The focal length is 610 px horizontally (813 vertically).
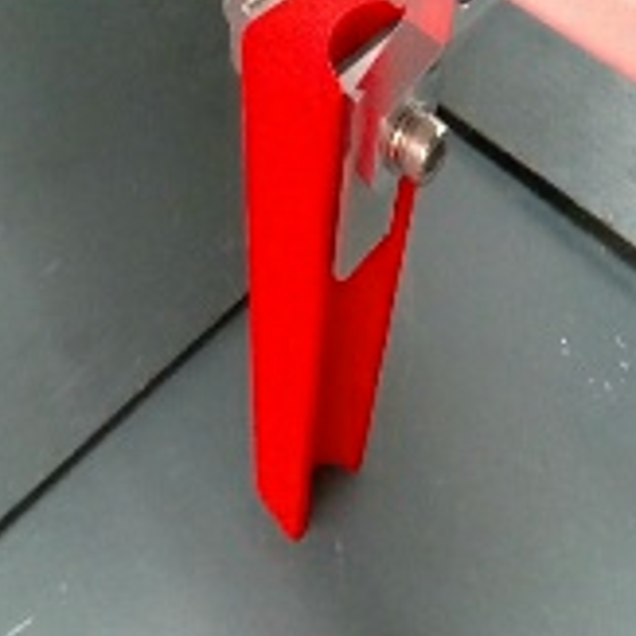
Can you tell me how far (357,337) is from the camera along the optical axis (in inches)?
7.86

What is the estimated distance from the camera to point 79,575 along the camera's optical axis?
0.709 feet

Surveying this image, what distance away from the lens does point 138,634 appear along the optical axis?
0.207 metres

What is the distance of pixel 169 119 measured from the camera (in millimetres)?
251

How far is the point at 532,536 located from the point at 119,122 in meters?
0.198

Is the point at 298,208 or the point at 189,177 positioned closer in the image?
the point at 298,208

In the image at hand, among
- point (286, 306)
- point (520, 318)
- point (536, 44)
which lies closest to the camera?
point (286, 306)

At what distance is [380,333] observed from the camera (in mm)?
201

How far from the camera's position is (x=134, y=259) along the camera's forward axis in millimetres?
243

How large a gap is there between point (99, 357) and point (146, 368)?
0.76 inches

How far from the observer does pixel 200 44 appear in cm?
25.8

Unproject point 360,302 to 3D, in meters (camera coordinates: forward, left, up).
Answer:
(0.189, -0.013, 0.004)

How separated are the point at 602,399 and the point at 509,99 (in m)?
0.125

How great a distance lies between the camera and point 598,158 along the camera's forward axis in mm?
296

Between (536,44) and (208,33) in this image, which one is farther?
(536,44)

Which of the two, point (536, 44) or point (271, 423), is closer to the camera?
point (271, 423)

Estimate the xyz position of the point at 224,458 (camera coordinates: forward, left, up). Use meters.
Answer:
(0.241, 0.037, -0.042)

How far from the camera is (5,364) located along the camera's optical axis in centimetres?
21.7

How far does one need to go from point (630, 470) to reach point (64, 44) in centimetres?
25.0

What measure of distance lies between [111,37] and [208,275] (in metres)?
0.081

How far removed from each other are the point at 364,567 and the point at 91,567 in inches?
3.93

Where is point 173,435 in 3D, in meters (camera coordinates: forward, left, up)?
(0.245, 0.059, -0.036)

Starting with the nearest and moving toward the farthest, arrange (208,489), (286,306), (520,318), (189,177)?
(286,306) < (208,489) < (189,177) < (520,318)
